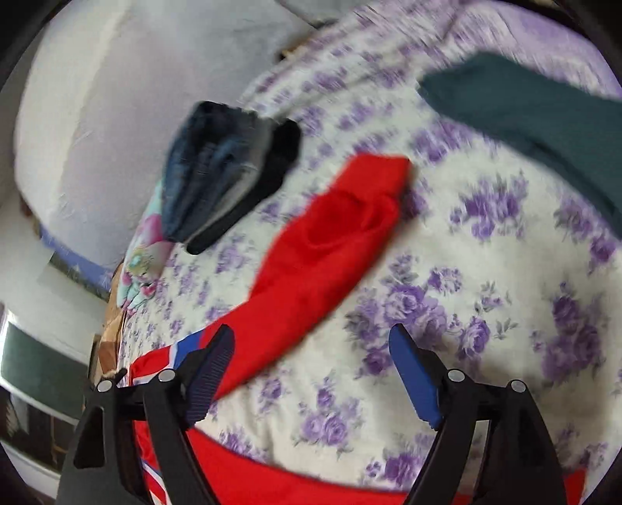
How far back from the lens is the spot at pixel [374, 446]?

Roughly 105 millimetres.

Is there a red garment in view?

Yes, a red garment is in view.

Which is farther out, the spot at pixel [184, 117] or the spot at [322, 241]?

The spot at pixel [184, 117].

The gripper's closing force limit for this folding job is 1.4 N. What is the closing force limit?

The closing force limit is 1.4 N.

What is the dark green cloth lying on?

The dark green cloth is lying on the purple floral sheet.

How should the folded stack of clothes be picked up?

Support from below, keeping the folds together.

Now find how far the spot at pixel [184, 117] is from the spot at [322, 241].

Roughly 676 millimetres.

